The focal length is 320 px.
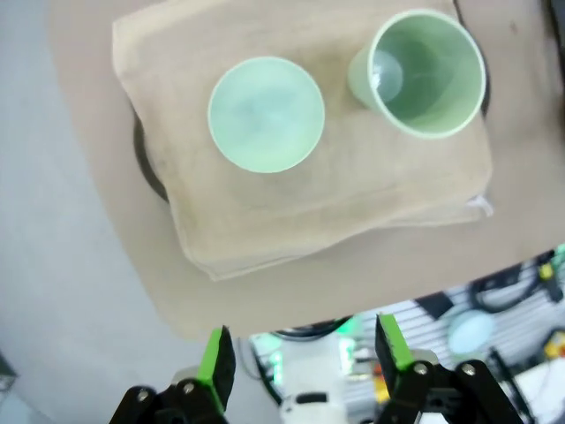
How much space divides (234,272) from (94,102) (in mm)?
292

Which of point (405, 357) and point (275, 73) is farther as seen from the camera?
point (275, 73)

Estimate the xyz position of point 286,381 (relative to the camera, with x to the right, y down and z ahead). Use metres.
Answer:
(0.016, 0.299, 0.538)

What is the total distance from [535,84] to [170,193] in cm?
56.3

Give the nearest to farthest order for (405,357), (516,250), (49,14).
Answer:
(405,357) → (49,14) → (516,250)

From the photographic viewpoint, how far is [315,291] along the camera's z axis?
18.44 inches

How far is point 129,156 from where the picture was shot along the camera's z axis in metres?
0.359

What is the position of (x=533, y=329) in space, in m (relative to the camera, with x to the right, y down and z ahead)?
(0.777, 0.337, 0.706)

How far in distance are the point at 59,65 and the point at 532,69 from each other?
2.194 ft

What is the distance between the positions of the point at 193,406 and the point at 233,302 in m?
0.389

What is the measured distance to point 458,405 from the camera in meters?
0.084

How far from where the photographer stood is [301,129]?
1.071ft

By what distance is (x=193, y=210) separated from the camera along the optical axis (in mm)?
382

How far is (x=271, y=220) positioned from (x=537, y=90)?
0.465m

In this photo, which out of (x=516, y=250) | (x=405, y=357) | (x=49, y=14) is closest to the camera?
(x=405, y=357)

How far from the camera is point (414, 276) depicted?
0.475 m

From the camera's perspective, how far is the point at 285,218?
0.392m

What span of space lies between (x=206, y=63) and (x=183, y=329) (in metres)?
0.392

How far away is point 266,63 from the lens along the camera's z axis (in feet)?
1.002

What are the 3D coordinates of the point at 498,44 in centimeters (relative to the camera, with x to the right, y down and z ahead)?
(31.3, -24.7, 32.8)

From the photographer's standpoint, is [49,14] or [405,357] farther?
[49,14]

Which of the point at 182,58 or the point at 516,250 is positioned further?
the point at 516,250

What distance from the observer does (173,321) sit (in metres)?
0.474
